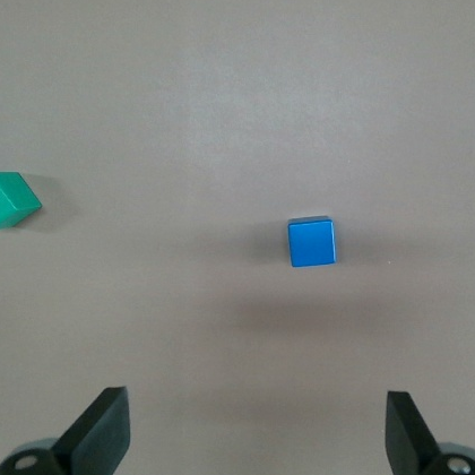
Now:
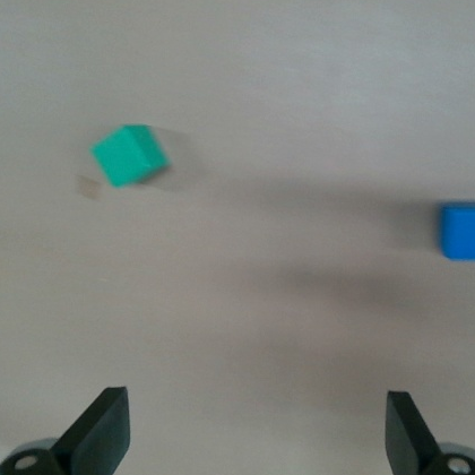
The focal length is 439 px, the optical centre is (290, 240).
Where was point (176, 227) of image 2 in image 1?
[53, 265]
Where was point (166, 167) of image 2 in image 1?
[38, 210]
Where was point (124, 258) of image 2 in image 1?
[2, 300]
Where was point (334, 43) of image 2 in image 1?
[180, 92]
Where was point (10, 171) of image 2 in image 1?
out of view
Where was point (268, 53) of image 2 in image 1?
[124, 103]
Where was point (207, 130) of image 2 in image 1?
[74, 173]
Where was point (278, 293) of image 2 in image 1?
[156, 317]
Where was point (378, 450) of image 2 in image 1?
[266, 456]
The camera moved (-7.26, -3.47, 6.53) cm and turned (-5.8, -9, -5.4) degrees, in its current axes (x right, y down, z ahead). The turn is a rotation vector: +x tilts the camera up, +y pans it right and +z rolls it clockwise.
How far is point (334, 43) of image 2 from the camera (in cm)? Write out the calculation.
Match in image 1: (180, 92)
Lens distortion: small
With the camera's turn undone = (180, 92) rotated by (5.8, 9, 5.4) degrees = (265, 38)
Disparity in x = 265 - 334 = -69 px
Pixels from centre = 265 - 290 = -25 px
Depth = (focal length * move right - pixels from centre * move ahead) / disparity = (439 * (-7.26) - (-25) * 6.53) / (-69) = (-3187.14 - (-163.25)) / (-69) = -3023.89 / (-69) = 43.8 cm
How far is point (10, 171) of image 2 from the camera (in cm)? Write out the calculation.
Match in image 1: out of view, so can't triangulate
Depth ≈ 53.0 cm
